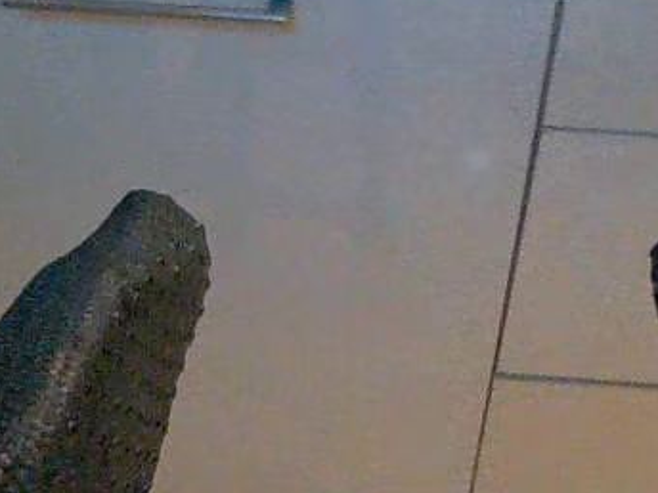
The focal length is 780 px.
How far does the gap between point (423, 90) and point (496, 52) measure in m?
0.059

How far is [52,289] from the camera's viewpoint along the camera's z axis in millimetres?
77

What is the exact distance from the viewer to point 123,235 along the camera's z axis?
87mm

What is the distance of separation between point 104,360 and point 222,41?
501mm

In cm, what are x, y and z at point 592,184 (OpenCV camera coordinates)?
(20.3, -4.9, 58.6)

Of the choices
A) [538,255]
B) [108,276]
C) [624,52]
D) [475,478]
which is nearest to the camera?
[108,276]

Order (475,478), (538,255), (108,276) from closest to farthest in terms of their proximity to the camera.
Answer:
(108,276), (538,255), (475,478)

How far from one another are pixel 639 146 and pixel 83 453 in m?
0.562

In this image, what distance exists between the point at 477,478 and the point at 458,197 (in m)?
0.349

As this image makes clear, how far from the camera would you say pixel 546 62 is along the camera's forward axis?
53.2cm

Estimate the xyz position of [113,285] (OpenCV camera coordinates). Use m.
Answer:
(-0.021, 0.004, 0.078)

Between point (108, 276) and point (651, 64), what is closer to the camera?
point (108, 276)

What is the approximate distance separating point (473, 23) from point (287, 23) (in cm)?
12.9

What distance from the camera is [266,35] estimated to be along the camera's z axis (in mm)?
539

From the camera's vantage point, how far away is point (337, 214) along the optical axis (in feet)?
2.050

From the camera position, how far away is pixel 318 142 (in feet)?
1.925

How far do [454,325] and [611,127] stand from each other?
22.7 centimetres

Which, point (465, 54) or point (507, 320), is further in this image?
point (507, 320)

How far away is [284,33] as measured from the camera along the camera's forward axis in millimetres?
537

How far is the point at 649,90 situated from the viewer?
0.534 meters

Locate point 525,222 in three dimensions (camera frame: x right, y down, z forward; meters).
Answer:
(0.157, -0.020, 0.613)

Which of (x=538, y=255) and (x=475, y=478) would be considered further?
(x=475, y=478)

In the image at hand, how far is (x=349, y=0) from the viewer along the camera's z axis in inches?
20.37
